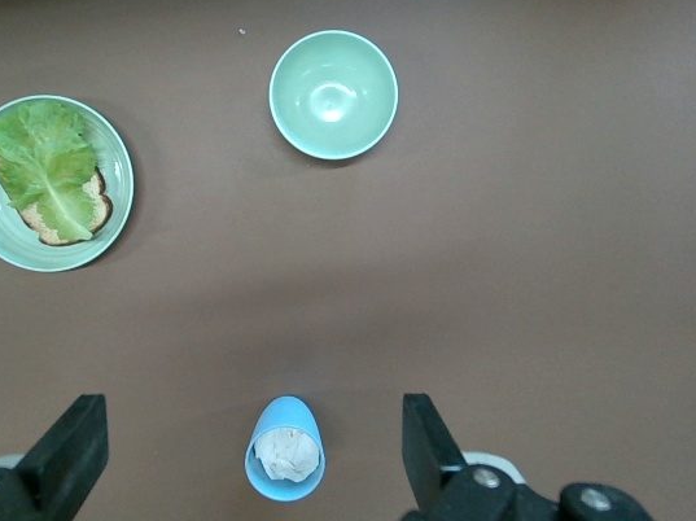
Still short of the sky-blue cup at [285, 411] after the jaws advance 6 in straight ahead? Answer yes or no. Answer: yes
